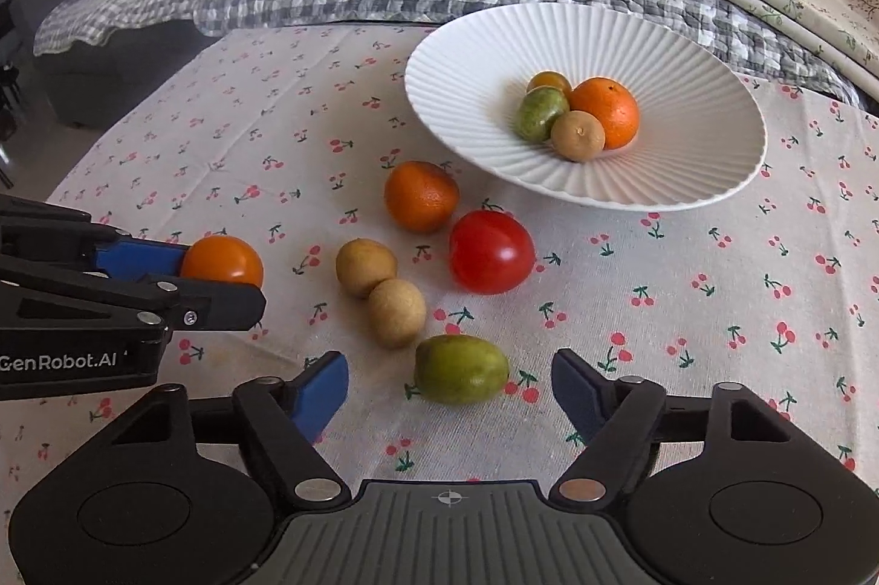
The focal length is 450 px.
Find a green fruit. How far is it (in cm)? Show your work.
Location: (458, 367)
Endpoints: (415, 369), (508, 369)
Apparent span = 508 - 415 = 93 px
Physical span ≈ 3.5 cm
Distance = focal length × physical span / apparent span = 450 × 3.5 / 93 = 16.9 cm
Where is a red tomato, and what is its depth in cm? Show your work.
Location: (492, 250)
Endpoints: (449, 252), (535, 252)
Apparent span = 535 - 449 = 86 px
Physical span ≈ 3.8 cm
Distance = focal length × physical span / apparent span = 450 × 3.8 / 86 = 19.9 cm
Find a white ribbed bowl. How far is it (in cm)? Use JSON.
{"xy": [697, 147], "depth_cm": 22.4}
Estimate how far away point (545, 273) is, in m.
0.208
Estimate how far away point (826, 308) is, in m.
0.175
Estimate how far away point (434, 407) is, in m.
0.171
